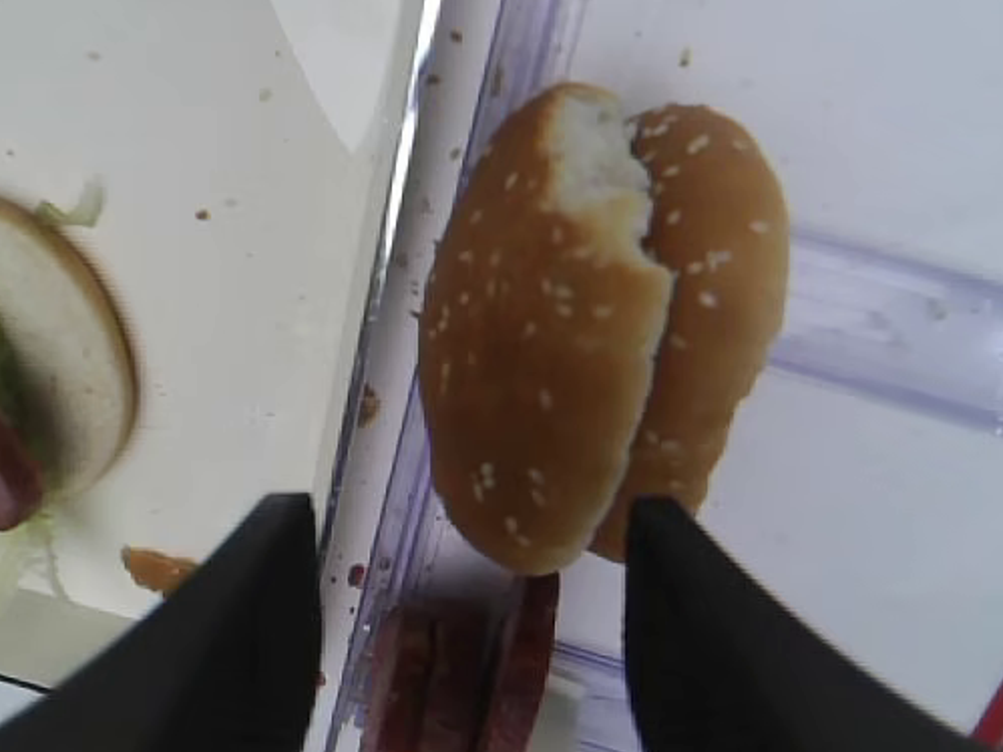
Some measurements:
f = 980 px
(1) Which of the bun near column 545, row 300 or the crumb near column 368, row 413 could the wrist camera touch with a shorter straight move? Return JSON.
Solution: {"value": "the bun"}
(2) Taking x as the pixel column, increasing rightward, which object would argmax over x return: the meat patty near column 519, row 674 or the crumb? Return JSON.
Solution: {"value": "the meat patty"}
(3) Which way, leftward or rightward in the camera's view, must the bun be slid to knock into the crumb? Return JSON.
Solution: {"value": "leftward"}
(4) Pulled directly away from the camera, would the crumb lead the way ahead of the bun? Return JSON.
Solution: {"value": "yes"}
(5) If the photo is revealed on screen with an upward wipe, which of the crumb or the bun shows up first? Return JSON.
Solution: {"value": "the crumb"}
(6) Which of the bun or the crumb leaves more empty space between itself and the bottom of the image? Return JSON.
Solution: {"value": "the bun"}
